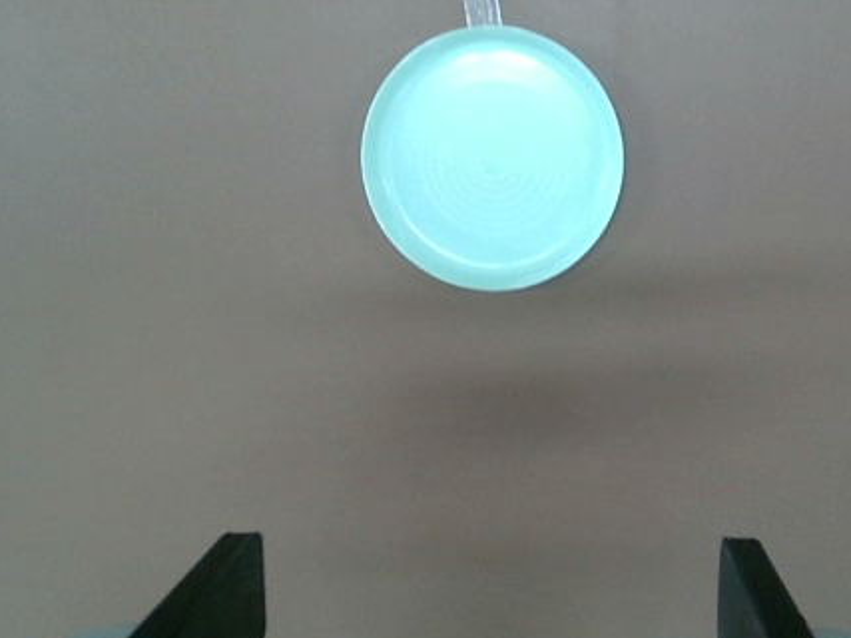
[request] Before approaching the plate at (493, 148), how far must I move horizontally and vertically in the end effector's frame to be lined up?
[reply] Left by 2.6cm / up by 10.9cm
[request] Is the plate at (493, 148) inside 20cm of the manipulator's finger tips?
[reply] No
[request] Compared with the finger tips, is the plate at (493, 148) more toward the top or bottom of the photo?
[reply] Top
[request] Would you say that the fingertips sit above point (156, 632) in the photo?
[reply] Yes
